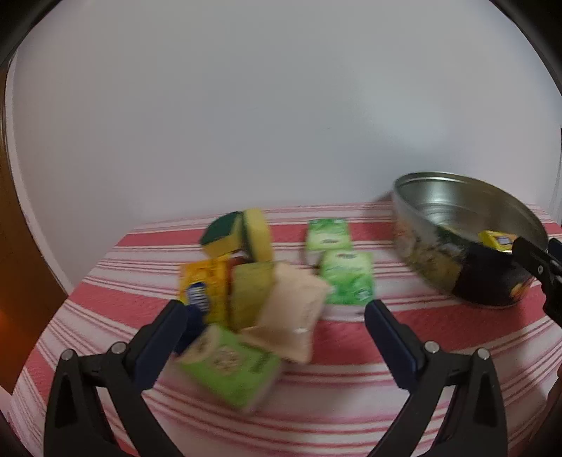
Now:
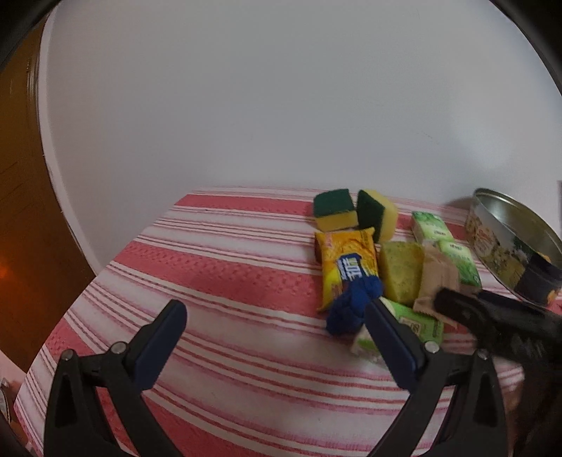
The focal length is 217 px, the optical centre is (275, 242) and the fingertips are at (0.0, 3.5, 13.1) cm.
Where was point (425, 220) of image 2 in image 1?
[318, 228]
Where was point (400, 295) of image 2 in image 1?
[239, 323]
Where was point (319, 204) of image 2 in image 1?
[209, 231]
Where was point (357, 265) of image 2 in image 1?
[201, 293]
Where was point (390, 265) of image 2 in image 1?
[236, 291]
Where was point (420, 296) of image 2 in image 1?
[255, 324]
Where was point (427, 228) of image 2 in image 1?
[315, 238]
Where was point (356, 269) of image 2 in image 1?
[199, 297]
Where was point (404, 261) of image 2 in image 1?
[254, 284]
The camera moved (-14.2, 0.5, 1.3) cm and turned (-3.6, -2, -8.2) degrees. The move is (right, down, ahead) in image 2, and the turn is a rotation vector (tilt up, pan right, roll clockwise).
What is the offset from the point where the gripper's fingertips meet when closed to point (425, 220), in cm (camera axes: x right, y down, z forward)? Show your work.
Match in image 1: (318, 228)
Lens distortion: too large to triangulate
Estimated depth: about 24.7 cm
Right of the camera: about 20.9 cm
Down from the camera: about -3.1 cm
Offset = (right, down, depth) - fingertips = (20.9, -3.1, 24.7) - (0.0, 3.5, 13.1) = (20.9, -6.6, 11.6) cm
Is that point where the fingertips would close? no
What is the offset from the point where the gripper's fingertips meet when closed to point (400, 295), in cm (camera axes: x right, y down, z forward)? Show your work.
Match in image 1: (239, 323)
Lens distortion: too large to triangulate
Estimated depth: about 15.9 cm
Right of the camera: about 10.7 cm
Down from the camera: about 4.6 cm
Offset = (right, down, depth) - fingertips = (10.7, 4.6, 15.9) - (0.0, 3.5, 13.1) = (10.7, 1.1, 2.8) cm
Is that point where the fingertips would close? no
